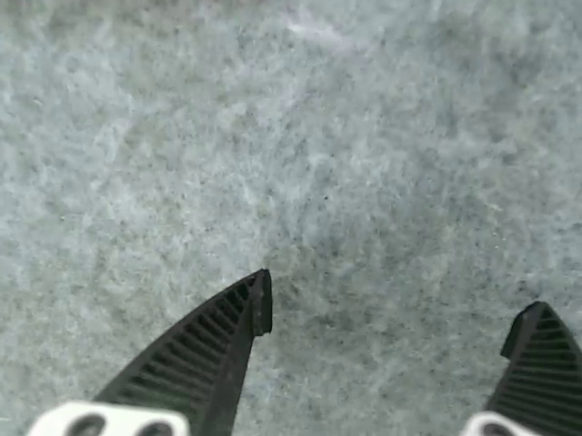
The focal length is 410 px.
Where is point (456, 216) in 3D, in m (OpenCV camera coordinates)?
(0.052, -0.001, 0.136)

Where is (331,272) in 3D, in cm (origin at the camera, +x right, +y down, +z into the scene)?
(1.0, 1.8, 13.5)

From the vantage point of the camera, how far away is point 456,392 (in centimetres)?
14.0

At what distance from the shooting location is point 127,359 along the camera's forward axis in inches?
5.26

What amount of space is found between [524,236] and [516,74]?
0.175 ft

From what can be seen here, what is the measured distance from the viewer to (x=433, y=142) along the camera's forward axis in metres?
0.13

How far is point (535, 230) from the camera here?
138 mm

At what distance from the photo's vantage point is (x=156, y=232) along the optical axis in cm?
13.1

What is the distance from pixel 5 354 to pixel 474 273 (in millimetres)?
155

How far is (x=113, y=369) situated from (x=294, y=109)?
0.10m

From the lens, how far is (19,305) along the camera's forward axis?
0.13 meters

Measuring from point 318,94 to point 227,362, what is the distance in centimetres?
8.4

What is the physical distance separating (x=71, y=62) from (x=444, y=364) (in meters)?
0.15

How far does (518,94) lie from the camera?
0.440 ft

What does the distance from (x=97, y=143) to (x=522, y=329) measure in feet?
0.43

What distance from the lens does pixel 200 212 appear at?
13.1 cm

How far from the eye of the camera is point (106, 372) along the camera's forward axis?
0.437 ft

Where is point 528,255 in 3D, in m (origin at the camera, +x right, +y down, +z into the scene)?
(0.077, 0.013, 0.139)
